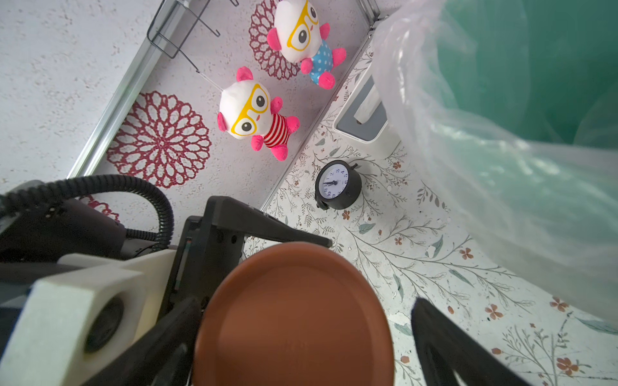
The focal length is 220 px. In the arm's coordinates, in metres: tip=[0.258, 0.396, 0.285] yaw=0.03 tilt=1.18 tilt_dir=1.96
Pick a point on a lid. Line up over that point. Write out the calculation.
Lid: pixel (294, 317)
Going straight down, the gripper lands at: (307, 311)
Offset right in the picture ≈ 0.004 m
Offset up in the picture ≈ -0.003 m
Picture right, in the arm's axes = (cos(yaw), sin(yaw)) = (cos(0.03), sin(0.03)) = (1.000, 0.030)
Picture up, in the arm's axes = (-sin(yaw), cos(yaw)) = (-0.030, 1.000)
Move = offset right × picture right + offset up × picture up = 0.004 × (1.000, 0.030) + (-0.003) × (-0.030, 1.000) = (0.004, -0.003) m
Goal = tip + move = (0.258, 0.396) + (0.004, -0.003) = (0.262, 0.393) m
Length of the move = √(0.004² + (-0.003)²) = 0.005 m
Lined up before the move (within 0.02 m)? 0.005 < 0.02, so yes
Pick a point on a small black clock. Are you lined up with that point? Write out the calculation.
Small black clock: pixel (338, 186)
Going straight down, the gripper lands at: (307, 311)
Offset right in the picture ≈ -0.113 m (measured in the arm's xy plane; from this camera angle, the point appears right of the landing spot)
Offset up in the picture ≈ 0.226 m
Picture right, in the arm's axes = (cos(yaw), sin(yaw)) = (cos(0.03), sin(0.03)) = (1.000, 0.030)
Picture up, in the arm's axes = (-sin(yaw), cos(yaw)) = (-0.030, 1.000)
Move = offset right × picture right + offset up × picture up = -0.113 × (1.000, 0.030) + 0.226 × (-0.030, 1.000) = (-0.120, 0.223) m
Goal = tip + move = (0.258, 0.396) + (-0.120, 0.223) = (0.138, 0.619) m
Length of the move = √((-0.120)² + 0.223²) = 0.253 m
Lined up (within 0.02 m)? 0.253 ≥ 0.02, so no
